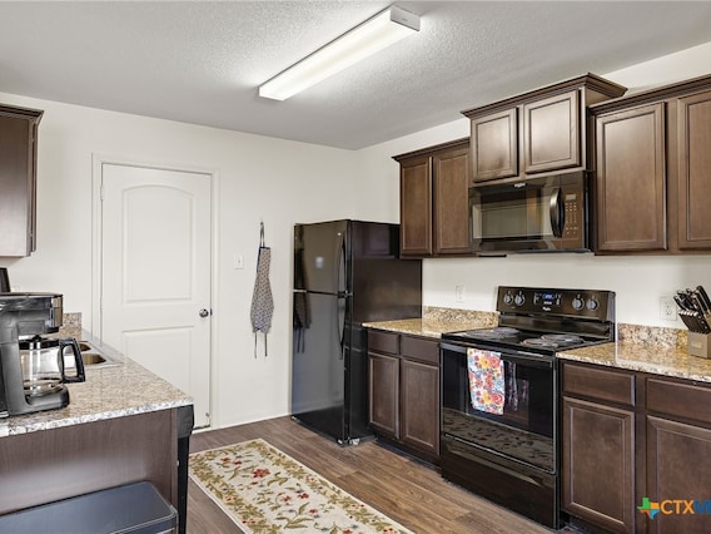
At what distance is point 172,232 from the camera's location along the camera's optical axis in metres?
3.88

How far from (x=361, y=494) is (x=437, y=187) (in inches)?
82.2

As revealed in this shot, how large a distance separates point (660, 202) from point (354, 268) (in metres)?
1.96

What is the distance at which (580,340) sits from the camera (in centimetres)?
287

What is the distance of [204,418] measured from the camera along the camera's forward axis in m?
4.01

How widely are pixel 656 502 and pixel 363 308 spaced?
2.12 m

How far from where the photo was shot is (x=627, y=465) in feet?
7.59

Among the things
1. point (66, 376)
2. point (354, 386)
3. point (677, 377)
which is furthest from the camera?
point (354, 386)

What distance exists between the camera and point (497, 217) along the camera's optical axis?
3.16m

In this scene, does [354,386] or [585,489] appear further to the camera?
[354,386]

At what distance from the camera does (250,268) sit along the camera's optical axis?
167 inches

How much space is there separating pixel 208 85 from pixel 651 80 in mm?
2498

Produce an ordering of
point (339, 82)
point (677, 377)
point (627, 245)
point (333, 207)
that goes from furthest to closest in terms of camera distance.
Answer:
1. point (333, 207)
2. point (339, 82)
3. point (627, 245)
4. point (677, 377)

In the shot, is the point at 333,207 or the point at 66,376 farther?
the point at 333,207

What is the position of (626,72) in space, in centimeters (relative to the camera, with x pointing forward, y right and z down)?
(290, 151, -109)

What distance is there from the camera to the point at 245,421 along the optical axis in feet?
13.8

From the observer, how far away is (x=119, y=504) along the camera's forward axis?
147 centimetres

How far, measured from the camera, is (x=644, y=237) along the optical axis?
2524 millimetres

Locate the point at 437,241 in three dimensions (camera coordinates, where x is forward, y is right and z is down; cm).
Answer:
(370, 59, -18)

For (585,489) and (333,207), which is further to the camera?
(333,207)

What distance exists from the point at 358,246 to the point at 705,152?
2.14m

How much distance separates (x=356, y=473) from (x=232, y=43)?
8.51ft

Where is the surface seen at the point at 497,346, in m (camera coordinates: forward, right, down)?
(2.83, 0.78, 0.44)
